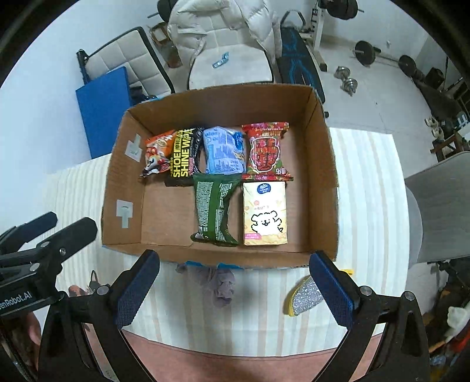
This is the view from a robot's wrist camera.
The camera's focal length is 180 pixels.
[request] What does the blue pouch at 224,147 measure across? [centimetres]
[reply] 6.8
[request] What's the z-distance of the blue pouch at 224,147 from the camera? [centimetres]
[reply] 28.9
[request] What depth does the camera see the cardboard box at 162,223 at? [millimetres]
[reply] 320
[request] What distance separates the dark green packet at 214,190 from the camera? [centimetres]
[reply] 26.8
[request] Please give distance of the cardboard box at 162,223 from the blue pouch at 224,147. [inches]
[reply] 7.0
